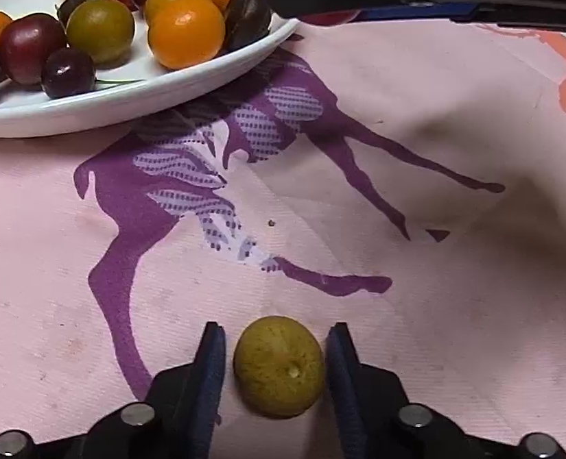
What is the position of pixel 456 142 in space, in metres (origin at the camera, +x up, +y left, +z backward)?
(0.044, -0.088, -0.198)

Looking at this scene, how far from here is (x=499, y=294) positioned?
0.469 ft

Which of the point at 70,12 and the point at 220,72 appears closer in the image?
the point at 220,72

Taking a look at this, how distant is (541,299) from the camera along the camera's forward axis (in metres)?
0.143

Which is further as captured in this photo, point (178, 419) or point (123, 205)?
point (123, 205)

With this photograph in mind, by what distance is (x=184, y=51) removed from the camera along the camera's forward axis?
18.4cm

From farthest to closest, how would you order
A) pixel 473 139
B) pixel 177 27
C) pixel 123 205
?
pixel 473 139 → pixel 177 27 → pixel 123 205

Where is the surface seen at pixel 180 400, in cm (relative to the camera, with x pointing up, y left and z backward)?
(-3.8, 2.3, -8.6)

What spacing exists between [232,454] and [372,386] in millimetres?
45

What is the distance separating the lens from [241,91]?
20.0 cm

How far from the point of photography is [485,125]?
0.211 metres

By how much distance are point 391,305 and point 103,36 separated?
184mm

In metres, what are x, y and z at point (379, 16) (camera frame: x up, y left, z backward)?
(0.075, -0.034, -0.132)

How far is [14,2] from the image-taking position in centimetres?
24.5

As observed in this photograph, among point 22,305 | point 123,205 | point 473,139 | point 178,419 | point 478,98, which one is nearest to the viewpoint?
point 178,419

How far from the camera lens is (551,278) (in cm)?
15.0

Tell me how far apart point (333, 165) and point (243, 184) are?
41 millimetres

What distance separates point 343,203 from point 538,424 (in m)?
0.113

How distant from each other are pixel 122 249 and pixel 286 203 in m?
0.065

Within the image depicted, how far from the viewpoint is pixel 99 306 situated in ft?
0.427

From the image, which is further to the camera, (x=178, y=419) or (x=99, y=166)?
(x=99, y=166)

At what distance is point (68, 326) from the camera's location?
0.408ft

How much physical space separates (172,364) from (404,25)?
27.5 cm
